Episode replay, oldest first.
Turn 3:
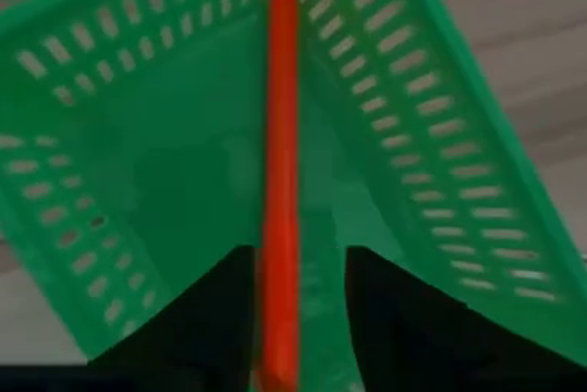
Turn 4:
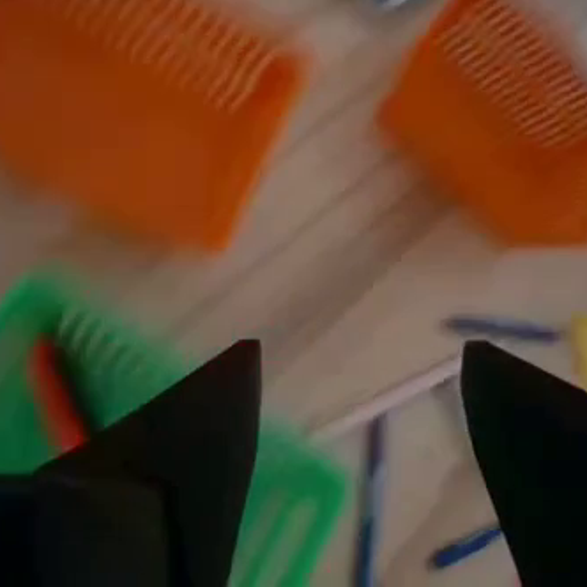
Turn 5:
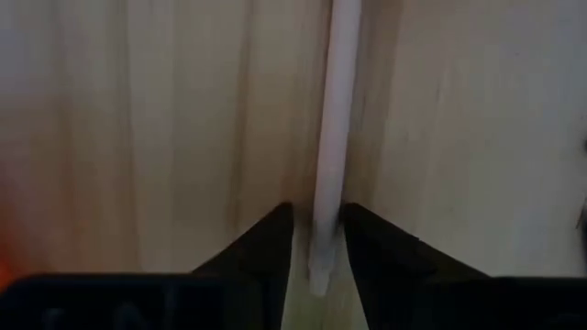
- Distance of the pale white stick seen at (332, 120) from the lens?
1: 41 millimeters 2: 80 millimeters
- 2: 80 millimeters
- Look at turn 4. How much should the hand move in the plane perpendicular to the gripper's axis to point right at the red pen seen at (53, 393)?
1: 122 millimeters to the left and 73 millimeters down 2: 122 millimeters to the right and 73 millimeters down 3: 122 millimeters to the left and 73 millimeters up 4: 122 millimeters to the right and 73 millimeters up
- 1: 122 millimeters to the left and 73 millimeters down
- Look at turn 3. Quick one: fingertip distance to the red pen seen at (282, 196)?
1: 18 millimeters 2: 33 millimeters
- 2: 33 millimeters
